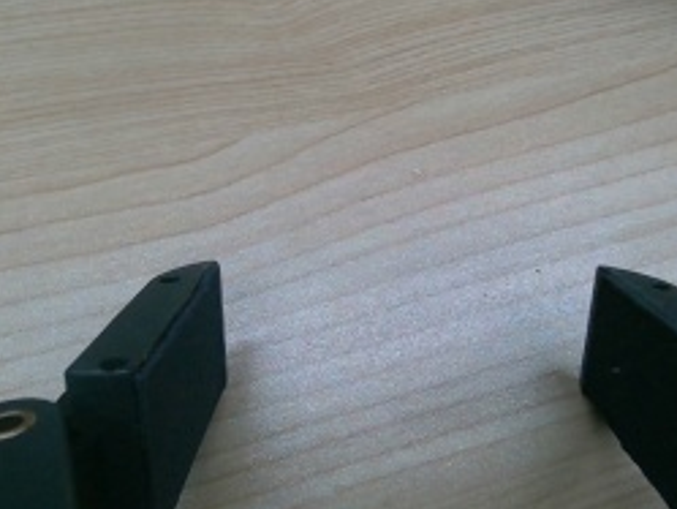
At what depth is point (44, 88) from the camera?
0.149 meters

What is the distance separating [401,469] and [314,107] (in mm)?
87

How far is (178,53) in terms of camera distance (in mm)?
155

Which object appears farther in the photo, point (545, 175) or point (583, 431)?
point (545, 175)

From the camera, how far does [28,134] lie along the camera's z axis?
141mm

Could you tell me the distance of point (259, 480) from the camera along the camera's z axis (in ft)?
0.334

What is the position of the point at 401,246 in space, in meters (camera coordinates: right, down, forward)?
(0.013, -0.002, 0.125)

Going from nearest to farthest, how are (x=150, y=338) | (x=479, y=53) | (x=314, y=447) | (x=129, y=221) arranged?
(x=150, y=338)
(x=314, y=447)
(x=129, y=221)
(x=479, y=53)

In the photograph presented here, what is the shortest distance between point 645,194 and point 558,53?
4.7cm

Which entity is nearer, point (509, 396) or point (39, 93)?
point (509, 396)

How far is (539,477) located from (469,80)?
9.6cm

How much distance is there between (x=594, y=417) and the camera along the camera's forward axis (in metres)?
0.107

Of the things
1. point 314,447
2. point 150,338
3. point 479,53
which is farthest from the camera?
point 479,53

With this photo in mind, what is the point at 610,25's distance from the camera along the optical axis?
0.159 m

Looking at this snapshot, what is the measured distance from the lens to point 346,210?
13.0 centimetres

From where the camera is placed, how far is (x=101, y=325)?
0.383ft

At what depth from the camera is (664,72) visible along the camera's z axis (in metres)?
0.151

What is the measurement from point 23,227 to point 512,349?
10.6 cm

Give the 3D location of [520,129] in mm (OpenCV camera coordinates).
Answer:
(44, -30, 141)

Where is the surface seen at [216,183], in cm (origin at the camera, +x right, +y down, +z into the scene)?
(-2.7, -1.6, 13.4)

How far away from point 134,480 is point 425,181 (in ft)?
0.295

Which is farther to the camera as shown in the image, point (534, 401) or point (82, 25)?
point (82, 25)

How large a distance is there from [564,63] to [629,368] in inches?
3.87
